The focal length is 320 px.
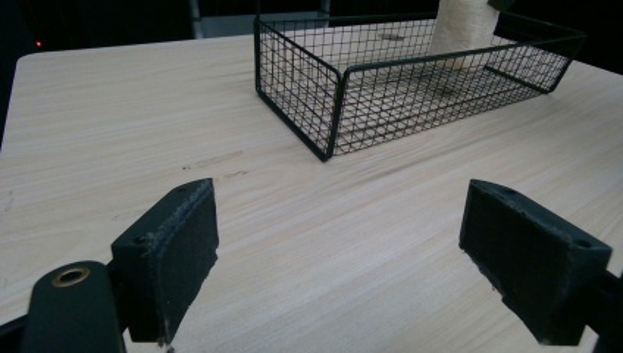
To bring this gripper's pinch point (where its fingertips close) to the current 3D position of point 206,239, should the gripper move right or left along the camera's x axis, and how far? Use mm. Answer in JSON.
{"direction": "left", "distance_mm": 39}

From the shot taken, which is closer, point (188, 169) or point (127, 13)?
point (188, 169)

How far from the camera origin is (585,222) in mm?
243

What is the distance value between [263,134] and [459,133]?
0.666 feet

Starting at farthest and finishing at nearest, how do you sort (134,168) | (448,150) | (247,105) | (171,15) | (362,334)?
(171,15) → (247,105) → (448,150) → (134,168) → (362,334)

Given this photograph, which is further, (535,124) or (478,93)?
(478,93)

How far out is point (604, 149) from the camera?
12.94 inches

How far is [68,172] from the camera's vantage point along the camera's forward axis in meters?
0.247

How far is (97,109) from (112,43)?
1.165 metres

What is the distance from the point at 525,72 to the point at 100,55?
0.614m

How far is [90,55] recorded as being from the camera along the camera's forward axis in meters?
0.423

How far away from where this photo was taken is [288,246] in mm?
208

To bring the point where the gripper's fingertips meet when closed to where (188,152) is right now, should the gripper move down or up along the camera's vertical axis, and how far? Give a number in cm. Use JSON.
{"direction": "up", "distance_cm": 2.9}

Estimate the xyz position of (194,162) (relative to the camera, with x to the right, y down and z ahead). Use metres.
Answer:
(-0.098, -0.012, 0.267)

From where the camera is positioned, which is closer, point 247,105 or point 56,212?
point 56,212

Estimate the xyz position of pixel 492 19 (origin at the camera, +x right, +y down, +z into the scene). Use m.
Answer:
(0.192, -0.166, 0.335)

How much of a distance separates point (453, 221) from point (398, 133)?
4.72 inches

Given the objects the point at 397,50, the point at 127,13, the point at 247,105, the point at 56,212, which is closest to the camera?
the point at 56,212

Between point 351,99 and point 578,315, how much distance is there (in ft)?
1.088

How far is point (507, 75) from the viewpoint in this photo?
0.468 meters

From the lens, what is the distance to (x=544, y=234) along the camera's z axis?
2.73 inches

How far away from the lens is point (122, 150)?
0.894 feet

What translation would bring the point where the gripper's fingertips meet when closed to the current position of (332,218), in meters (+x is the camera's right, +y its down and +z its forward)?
(0.006, 0.022, 0.116)

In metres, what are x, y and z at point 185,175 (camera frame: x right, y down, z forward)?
(-0.100, -0.001, 0.253)

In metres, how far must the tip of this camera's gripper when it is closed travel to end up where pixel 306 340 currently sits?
0.093

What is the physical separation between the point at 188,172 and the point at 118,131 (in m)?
0.096

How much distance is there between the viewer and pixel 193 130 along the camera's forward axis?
0.303 meters
